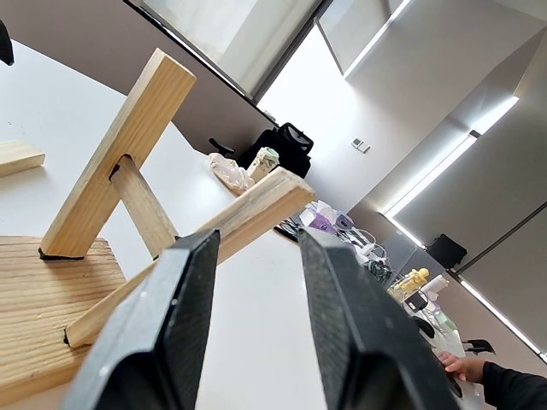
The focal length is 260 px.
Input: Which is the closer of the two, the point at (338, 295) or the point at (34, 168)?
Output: point at (338, 295)
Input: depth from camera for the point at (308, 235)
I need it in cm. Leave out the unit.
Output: 9.1
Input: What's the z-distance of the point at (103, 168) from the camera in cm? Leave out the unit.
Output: 22.3
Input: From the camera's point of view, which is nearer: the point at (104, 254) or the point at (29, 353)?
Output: point at (29, 353)
